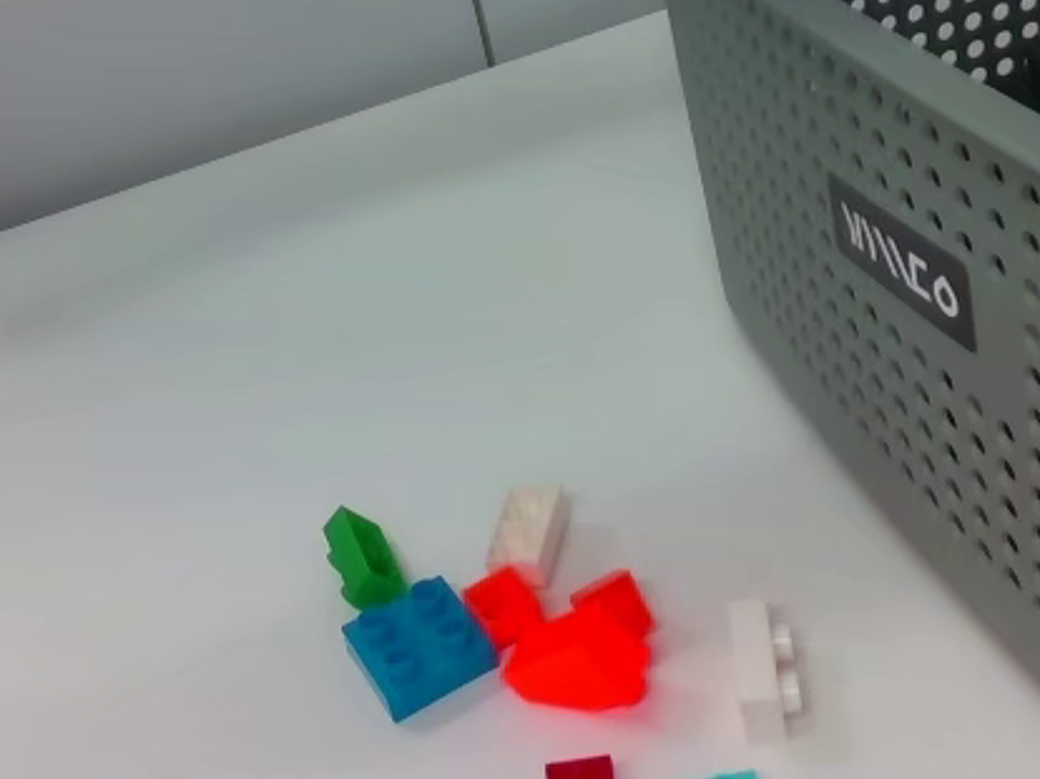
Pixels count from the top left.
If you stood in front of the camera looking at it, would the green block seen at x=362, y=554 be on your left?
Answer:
no
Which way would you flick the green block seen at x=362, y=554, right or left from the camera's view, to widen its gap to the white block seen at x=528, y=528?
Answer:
left
